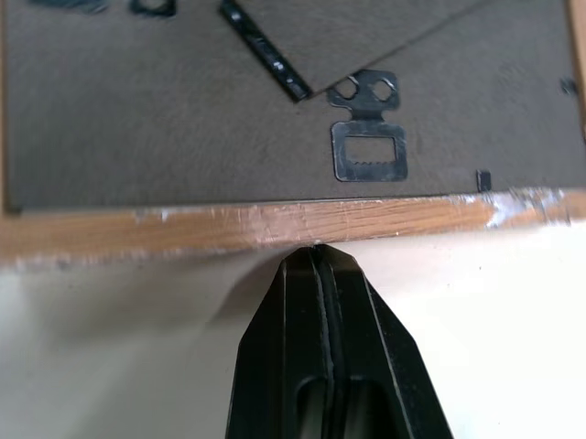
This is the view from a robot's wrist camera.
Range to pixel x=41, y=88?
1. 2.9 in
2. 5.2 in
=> 1
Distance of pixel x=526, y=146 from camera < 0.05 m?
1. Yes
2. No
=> 2
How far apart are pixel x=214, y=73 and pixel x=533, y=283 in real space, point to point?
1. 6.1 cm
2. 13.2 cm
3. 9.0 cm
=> 2
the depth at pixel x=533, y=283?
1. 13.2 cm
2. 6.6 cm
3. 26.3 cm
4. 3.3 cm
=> 1
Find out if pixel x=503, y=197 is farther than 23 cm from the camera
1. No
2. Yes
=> 1
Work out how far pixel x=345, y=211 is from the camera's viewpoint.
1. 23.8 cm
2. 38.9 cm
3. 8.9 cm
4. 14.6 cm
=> 3
